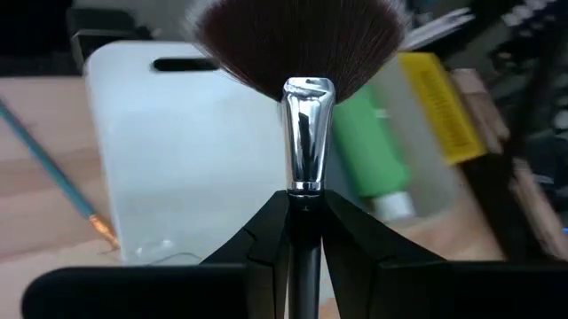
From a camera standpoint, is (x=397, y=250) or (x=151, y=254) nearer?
(x=397, y=250)

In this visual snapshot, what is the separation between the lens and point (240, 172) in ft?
0.891

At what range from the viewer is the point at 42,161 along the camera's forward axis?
0.211 m

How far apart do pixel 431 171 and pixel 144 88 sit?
0.270 m

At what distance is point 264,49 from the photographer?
3.73 inches

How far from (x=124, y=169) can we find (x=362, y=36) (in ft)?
0.683

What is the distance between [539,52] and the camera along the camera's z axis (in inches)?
13.08

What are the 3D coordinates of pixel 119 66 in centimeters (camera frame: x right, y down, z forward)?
(-10.8, -6.2, 19.2)

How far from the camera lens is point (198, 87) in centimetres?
26.9

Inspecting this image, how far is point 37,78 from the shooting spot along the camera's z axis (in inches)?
9.10

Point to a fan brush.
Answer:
(302, 53)

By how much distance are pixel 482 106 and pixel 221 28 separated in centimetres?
57.2

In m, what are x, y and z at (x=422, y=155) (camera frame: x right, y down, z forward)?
(0.142, -0.004, 0.289)

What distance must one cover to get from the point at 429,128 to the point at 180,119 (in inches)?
9.42

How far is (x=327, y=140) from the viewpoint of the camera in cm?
9.6

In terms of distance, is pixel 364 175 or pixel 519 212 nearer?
pixel 364 175

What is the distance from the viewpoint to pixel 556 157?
1809 mm
